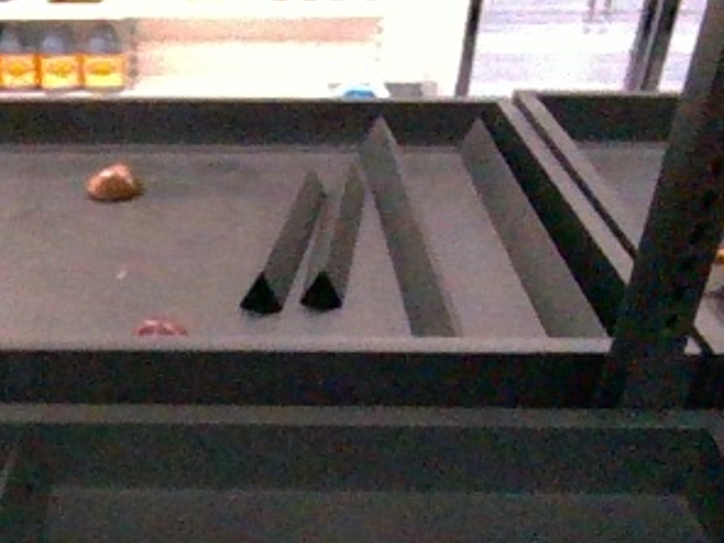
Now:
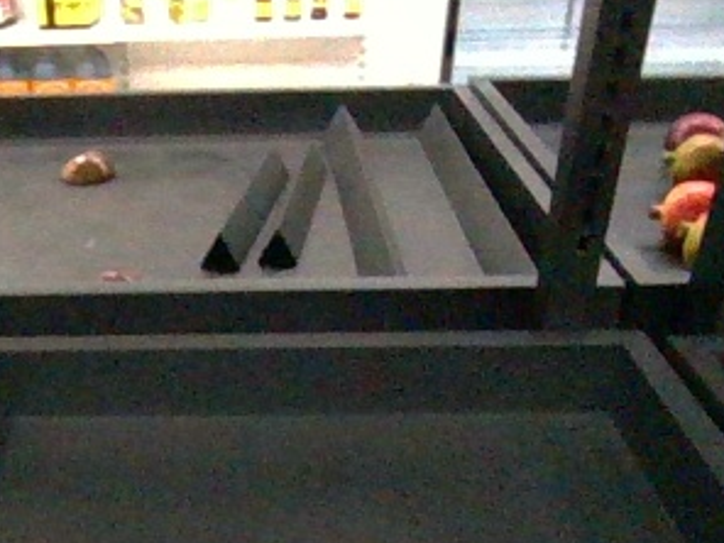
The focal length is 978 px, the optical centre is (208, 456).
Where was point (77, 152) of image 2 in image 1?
[101, 164]
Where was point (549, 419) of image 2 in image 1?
[619, 500]
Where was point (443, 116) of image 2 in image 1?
[487, 132]
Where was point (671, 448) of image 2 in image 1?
out of view
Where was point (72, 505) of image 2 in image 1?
out of view
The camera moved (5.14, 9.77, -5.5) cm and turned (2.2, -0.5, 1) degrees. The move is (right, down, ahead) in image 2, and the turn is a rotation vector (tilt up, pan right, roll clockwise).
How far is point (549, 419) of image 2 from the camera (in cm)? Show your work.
Match in image 1: (619, 500)
Lens distortion: small
Without the rotation = (619, 500) rotated by (-2.2, 0.5, -1) degrees = (631, 531)
Parallax in y = 531 - 419 = 112 px
Pixels from centre = 531 - 456 = 75 px
Depth = (focal length * move down - pixels from centre * move ahead) / parallax = (978 * 9.77 - 75 * (-5.5)) / 112 = (9555.06 - (-412.5)) / 112 = 9967.56 / 112 = 89.0 cm
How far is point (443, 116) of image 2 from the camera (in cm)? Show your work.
Match in image 1: (487, 132)
Lens distortion: small
Without the rotation = (487, 132) rotated by (-2.2, 0.5, -1) degrees = (488, 168)
Parallax in y = 168 - 116 = 52 px
Pixels from centre = 168 - 456 = -288 px
Depth = (focal length * move down - pixels from centre * move ahead) / parallax = (978 * 9.77 - (-288) * (-5.5)) / 52 = (9555.06 - 1584) / 52 = 7971.06 / 52 = 153.3 cm
